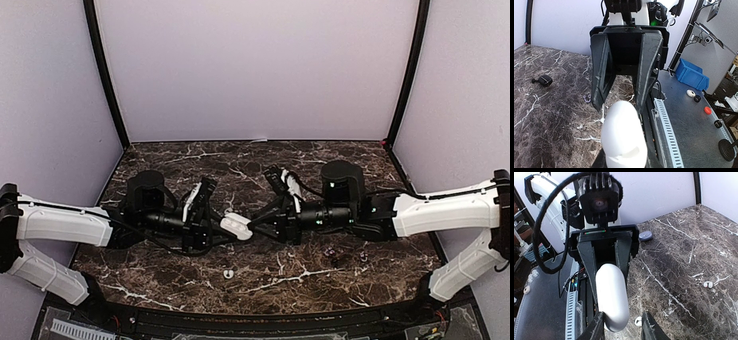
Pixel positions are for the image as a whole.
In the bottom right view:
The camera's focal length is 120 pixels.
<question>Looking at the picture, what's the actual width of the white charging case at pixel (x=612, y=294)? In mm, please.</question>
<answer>About 30mm, judging by the image.</answer>
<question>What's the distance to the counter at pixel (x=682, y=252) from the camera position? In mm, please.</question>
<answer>About 392mm from the camera.</answer>
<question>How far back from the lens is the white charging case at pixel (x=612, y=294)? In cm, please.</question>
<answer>Maybe 11cm.</answer>
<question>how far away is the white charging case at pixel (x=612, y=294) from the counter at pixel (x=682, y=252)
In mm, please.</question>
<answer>About 363mm apart.</answer>
